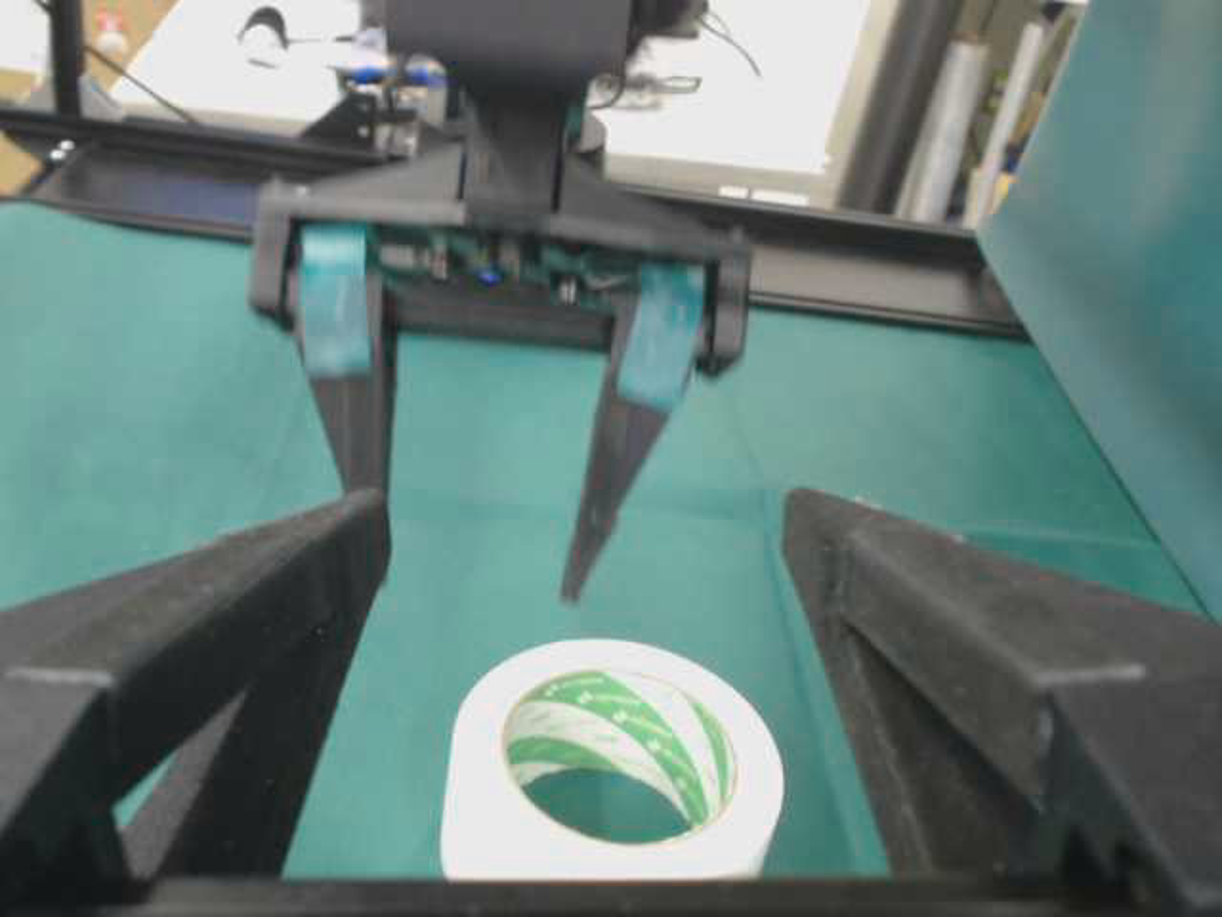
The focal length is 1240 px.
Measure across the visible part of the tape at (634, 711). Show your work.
Physical size ≈ 9.8 cm
Opposite edges: (451, 760), (779, 760)
Apparent size = 779 - 451 = 328 px
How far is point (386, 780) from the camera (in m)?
0.44
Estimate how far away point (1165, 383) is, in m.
0.68
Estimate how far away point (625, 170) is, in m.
1.18
